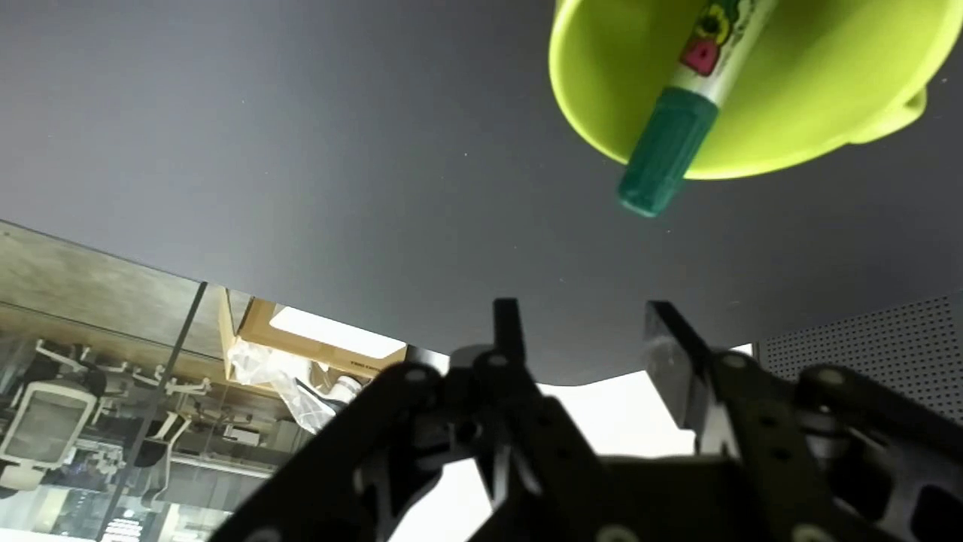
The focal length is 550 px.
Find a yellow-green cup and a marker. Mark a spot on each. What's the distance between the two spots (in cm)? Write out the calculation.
Yellow-green cup: pixel (847, 57), depth ≈ 15.6 cm
Marker: pixel (730, 23), depth ≈ 16.1 cm
Difference across the image ≈ 3.3 cm
Depth difference = 16.1 - 15.6 = 0.5 cm
Distance = √(difference across the image² + depth difference²) = √(3.3² + 0.5²) = 3.3 cm
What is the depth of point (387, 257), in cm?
47.1
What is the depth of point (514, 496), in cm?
9.0
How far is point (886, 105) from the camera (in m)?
0.140
